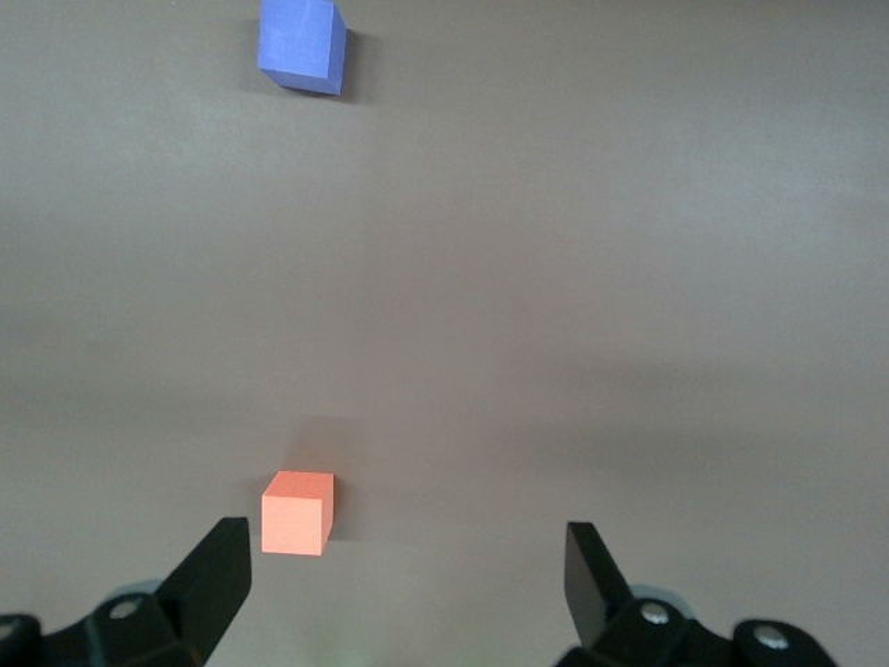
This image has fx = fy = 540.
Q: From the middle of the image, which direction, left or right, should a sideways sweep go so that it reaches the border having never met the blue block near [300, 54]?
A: right
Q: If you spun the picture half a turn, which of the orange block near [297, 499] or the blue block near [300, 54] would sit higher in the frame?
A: the orange block
